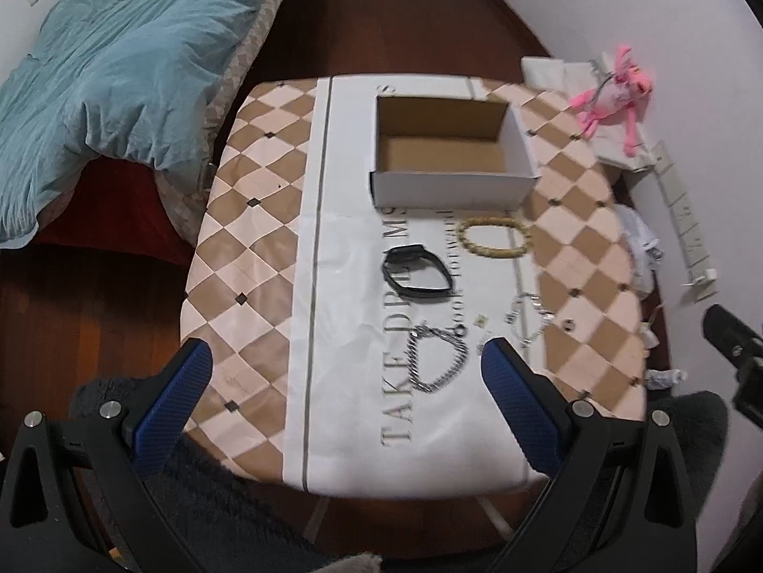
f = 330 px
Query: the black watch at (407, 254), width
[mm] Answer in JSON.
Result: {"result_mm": 72}
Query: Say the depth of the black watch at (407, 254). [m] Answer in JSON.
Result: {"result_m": 0.331}
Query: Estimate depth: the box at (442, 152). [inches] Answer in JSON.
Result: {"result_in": 15.9}
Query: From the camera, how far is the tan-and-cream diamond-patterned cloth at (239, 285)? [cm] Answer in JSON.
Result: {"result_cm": 35.7}
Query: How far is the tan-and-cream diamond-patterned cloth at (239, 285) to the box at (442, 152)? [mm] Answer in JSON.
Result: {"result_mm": 305}
